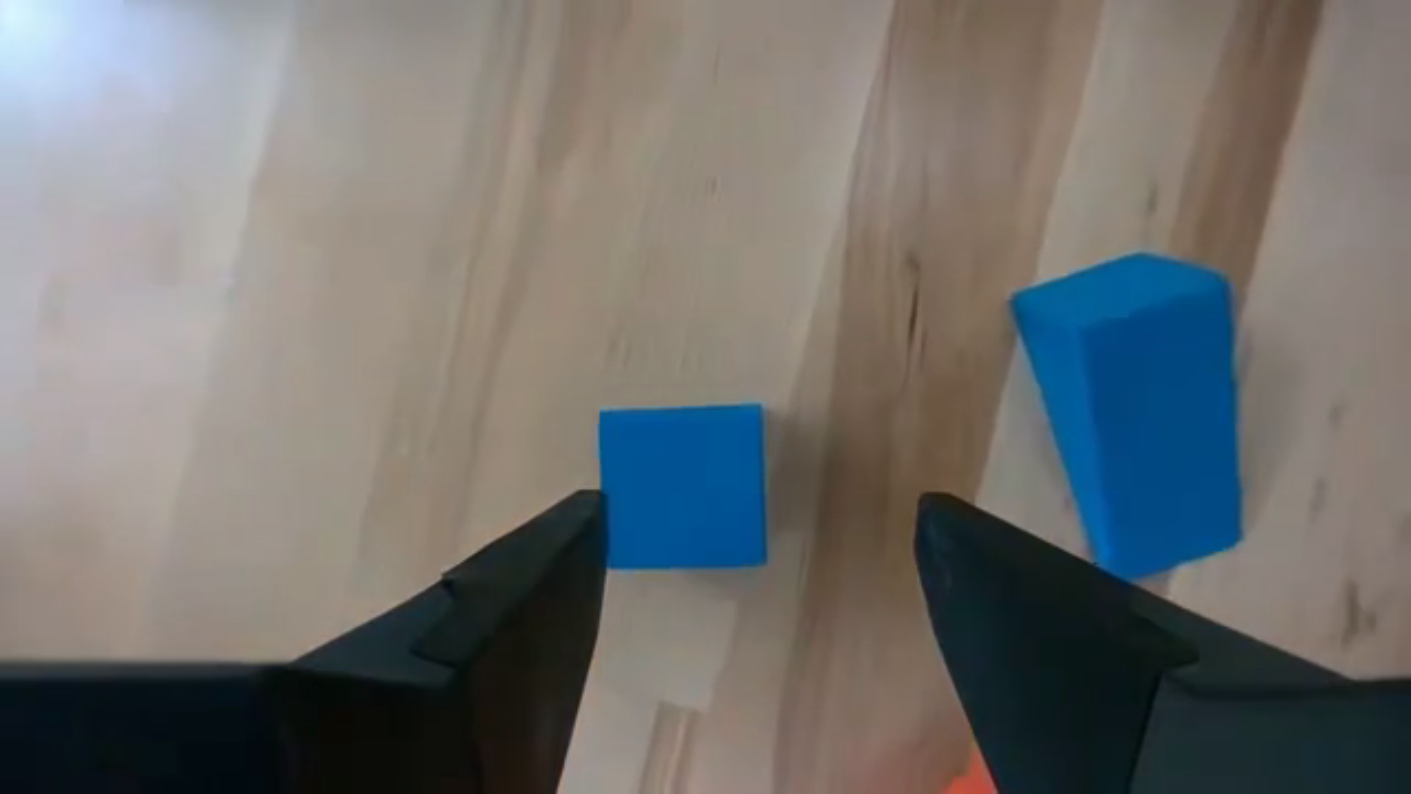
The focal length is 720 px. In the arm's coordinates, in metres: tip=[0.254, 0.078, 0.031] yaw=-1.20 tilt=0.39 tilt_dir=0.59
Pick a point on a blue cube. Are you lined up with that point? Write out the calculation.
Blue cube: pixel (686, 486)
Where the gripper would land: (776, 496)
Error right in the picture ≈ -0.017 m
Error up in the picture ≈ 0.004 m
Picture right, in the arm's axes = (cos(yaw), sin(yaw)) = (cos(-1.20), sin(-1.20)) = (0.362, -0.932)
Picture up, in the arm's axes = (-sin(yaw), cos(yaw)) = (0.932, 0.362)
Move = error right × picture right + error up × picture up = -0.017 × (0.362, -0.932) + 0.004 × (0.932, 0.362) = (-0.002, 0.017) m
Goal = tip + move = (0.254, 0.078) + (-0.002, 0.017) = (0.252, 0.095) m
Distance to move = √((-0.002)² + 0.017²) = 0.017 m
Lined up (within 0.02 m)? 0.017 < 0.02, so yes
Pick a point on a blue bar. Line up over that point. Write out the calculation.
Blue bar: pixel (1132, 409)
Where the gripper would land: (776, 496)
Error right in the picture ≈ 0.070 m
Error up in the picture ≈ 0.018 m
Picture right, in the arm's axes = (cos(yaw), sin(yaw)) = (cos(-1.20), sin(-1.20)) = (0.362, -0.932)
Picture up, in the arm's axes = (-sin(yaw), cos(yaw)) = (0.932, 0.362)
Move = error right × picture right + error up × picture up = 0.070 × (0.362, -0.932) + 0.018 × (0.932, 0.362) = (0.042, -0.059) m
Goal = tip + move = (0.254, 0.078) + (0.042, -0.059) = (0.296, 0.019) m
Distance to move = √(0.042² + (-0.059)²) = 0.072 m
Lined up already (within 0.02 m)? 0.072 ≥ 0.02, so no
